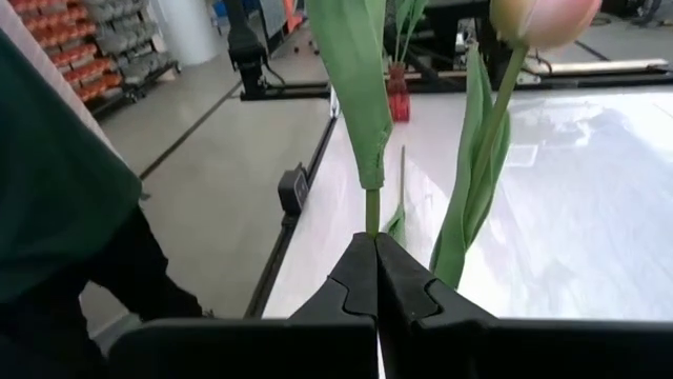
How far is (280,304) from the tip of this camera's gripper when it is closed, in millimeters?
309

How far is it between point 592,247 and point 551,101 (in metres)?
0.444

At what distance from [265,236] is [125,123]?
240.7 centimetres

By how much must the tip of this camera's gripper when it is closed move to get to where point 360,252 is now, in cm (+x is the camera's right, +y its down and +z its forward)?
(-0.6, -0.3, -2.1)

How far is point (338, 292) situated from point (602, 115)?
80.1 centimetres

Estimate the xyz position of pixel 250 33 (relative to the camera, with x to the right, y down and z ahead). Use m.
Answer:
(-0.213, -0.377, 0.800)

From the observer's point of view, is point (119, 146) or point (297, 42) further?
point (297, 42)

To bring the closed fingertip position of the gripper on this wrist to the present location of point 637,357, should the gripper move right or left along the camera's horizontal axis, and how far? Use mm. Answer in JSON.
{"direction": "right", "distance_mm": 20}

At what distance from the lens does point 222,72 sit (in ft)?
14.172

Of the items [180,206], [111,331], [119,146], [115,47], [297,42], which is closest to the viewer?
[111,331]

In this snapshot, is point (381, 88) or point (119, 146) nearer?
point (381, 88)

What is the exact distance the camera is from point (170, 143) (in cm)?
275.1

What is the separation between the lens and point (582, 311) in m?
0.340

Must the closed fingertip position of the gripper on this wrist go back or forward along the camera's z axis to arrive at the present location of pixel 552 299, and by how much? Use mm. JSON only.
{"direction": "forward", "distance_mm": 245}

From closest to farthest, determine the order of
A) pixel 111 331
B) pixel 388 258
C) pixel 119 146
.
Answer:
pixel 388 258
pixel 111 331
pixel 119 146

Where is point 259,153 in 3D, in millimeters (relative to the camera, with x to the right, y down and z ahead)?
(-591, -286, 2467)

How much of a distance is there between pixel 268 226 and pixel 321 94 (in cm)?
105.6

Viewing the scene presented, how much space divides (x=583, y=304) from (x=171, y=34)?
5.102m

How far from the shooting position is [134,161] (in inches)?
100.58

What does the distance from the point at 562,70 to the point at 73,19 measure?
13.367 feet

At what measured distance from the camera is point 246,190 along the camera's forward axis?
2.090 meters

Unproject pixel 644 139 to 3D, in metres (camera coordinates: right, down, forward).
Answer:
(0.522, -0.091, 0.576)

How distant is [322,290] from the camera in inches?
2.69

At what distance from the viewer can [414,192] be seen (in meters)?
0.526

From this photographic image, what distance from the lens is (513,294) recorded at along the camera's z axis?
36.5 centimetres

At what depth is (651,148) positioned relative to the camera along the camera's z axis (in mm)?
552

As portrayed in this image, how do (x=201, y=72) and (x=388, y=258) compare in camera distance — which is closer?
(x=388, y=258)
